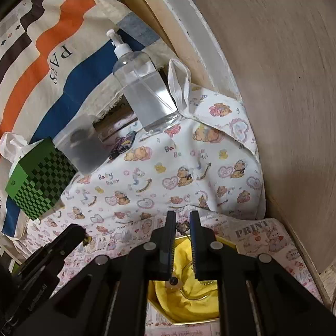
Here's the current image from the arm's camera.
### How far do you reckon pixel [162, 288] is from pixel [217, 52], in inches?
Best guess: 12.8 in.

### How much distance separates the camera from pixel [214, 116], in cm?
About 20.9 cm.

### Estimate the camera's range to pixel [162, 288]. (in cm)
Depth: 14.9 cm.

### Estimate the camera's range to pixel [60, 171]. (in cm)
That's 33.2 cm.

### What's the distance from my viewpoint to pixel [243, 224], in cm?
Depth: 20.7 cm.

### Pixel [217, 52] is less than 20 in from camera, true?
yep

